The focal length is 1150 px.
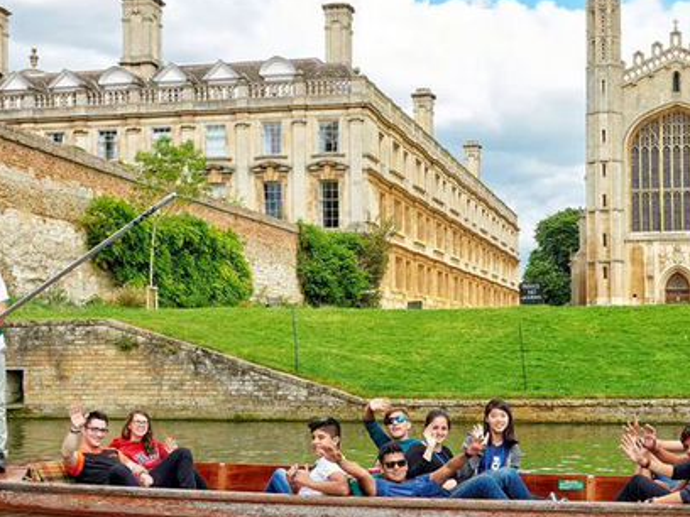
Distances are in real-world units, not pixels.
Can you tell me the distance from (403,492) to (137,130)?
4000 cm

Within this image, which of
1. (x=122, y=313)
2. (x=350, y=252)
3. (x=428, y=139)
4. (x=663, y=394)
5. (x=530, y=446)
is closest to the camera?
(x=530, y=446)

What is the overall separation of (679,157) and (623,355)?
40.0m

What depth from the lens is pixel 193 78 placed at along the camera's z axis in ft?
159

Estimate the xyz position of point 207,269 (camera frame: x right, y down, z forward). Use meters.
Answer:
(-4.06, 0.33, 34.22)

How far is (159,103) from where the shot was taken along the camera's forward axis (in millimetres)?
48093

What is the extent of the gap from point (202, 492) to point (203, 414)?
12145mm

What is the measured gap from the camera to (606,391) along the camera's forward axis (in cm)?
2090

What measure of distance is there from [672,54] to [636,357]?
135 feet

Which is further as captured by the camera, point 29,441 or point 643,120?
point 643,120

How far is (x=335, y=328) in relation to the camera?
2710 centimetres

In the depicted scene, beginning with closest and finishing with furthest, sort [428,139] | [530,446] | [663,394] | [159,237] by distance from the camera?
[530,446], [663,394], [159,237], [428,139]

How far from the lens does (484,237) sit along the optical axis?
72.0 metres

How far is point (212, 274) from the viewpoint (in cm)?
3440

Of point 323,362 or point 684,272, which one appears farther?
point 684,272

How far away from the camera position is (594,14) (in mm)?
62022

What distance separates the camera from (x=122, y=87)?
1919 inches

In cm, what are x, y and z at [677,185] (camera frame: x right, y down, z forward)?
(1789, -397, 6107)

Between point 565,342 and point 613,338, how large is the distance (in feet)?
3.56

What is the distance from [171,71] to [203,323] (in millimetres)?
25457

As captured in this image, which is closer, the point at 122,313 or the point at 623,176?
the point at 122,313

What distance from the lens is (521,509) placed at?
347 inches

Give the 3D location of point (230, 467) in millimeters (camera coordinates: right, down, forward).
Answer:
(-1098, 2016, 11115)
